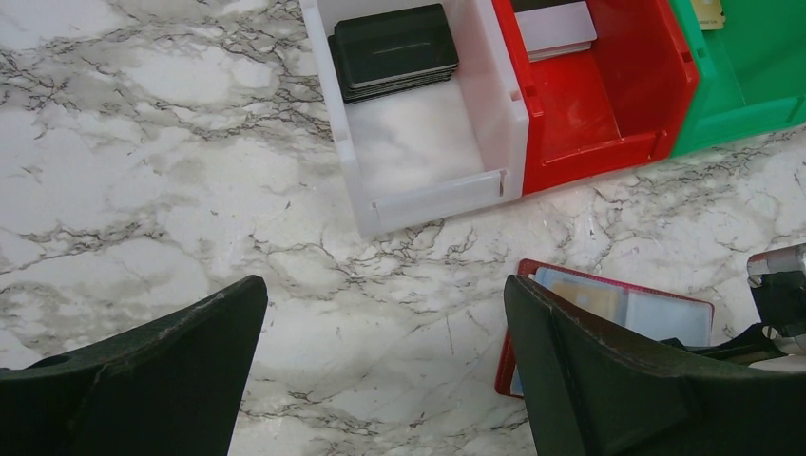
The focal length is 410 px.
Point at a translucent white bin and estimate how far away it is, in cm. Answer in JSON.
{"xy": [429, 140], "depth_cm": 32.8}
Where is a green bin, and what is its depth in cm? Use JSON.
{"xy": [748, 56], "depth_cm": 34.2}
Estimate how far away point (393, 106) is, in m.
0.330
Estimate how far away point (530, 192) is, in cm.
29.9
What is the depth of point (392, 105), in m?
0.330
